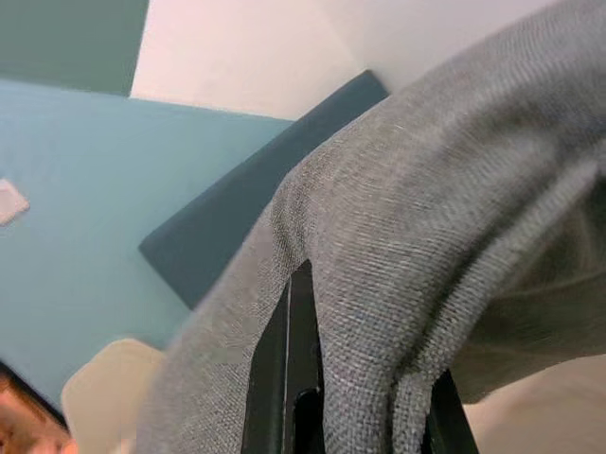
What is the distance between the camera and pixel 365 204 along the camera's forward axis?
0.262 feet

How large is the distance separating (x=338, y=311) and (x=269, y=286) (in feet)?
0.18

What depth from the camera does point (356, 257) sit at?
73mm

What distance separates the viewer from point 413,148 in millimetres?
82

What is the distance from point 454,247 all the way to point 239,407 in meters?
0.07

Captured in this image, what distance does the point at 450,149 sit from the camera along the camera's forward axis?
0.08m

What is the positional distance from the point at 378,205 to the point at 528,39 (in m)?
0.06

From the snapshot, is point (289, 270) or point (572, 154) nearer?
point (572, 154)

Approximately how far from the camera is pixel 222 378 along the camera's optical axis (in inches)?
4.36

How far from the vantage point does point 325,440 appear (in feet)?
0.20

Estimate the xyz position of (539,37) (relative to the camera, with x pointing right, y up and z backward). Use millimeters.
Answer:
(54, 43, -87)

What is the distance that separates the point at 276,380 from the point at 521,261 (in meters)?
0.05

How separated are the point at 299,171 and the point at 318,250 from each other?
0.05 metres

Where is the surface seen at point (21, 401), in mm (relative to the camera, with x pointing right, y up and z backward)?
(-661, -419, -898)

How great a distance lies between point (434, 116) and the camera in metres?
0.09

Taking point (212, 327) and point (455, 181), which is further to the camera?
point (212, 327)

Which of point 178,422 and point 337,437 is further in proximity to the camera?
point 178,422

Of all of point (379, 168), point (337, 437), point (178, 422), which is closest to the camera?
point (337, 437)

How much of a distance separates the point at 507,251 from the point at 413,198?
0.063 ft

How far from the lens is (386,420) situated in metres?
0.06

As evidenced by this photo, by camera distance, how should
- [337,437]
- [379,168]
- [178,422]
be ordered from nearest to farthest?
[337,437] → [379,168] → [178,422]

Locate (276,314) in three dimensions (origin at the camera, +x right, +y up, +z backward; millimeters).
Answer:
(-6, -19, -80)

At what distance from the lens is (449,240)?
0.07 meters
